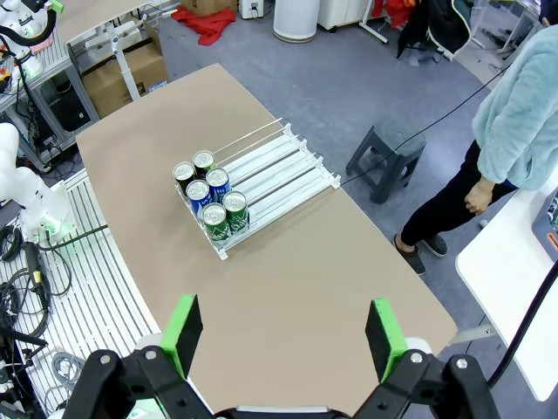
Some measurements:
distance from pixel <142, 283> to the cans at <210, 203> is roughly 27.6 cm
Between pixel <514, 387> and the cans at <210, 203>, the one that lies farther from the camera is pixel <514, 387>.
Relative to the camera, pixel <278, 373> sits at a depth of 64.1 cm.
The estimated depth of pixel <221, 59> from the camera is 237.5 cm.
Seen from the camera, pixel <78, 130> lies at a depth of 180.5 cm.
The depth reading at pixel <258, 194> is 82.9 cm.
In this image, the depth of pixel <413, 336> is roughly 68.3 cm.
